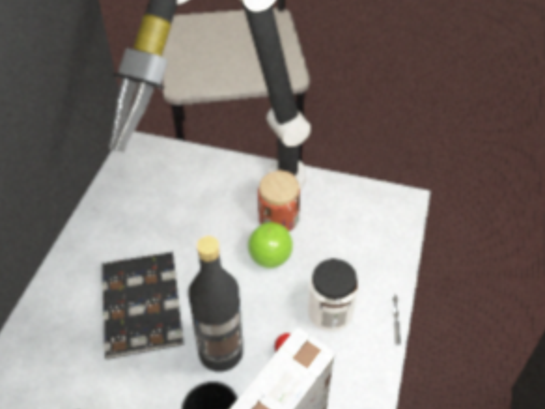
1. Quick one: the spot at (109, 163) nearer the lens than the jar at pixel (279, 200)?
no
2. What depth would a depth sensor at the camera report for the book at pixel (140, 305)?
approximately 1.20 metres
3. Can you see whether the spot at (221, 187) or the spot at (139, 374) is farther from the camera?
the spot at (221, 187)
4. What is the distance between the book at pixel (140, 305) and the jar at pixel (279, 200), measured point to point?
approximately 0.30 metres
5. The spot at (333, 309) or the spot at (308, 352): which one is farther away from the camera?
the spot at (333, 309)
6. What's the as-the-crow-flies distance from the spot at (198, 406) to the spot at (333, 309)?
approximately 0.26 metres
